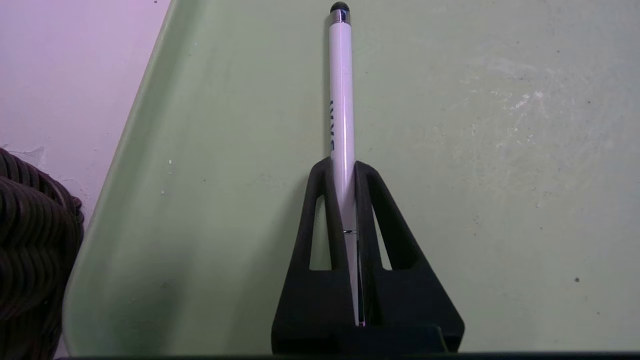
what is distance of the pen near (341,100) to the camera 126 millimetres
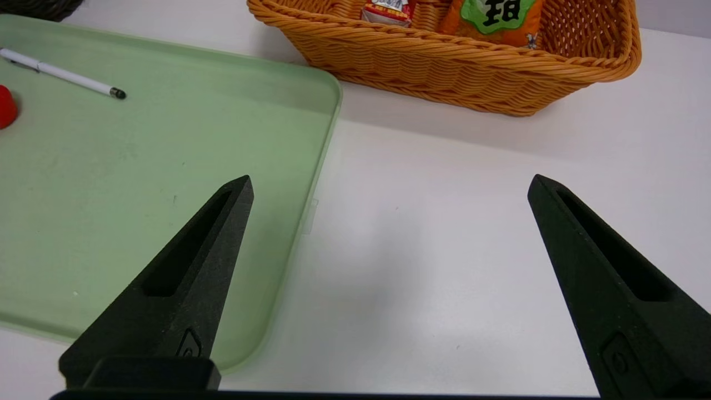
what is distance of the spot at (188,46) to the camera 351 millimetres
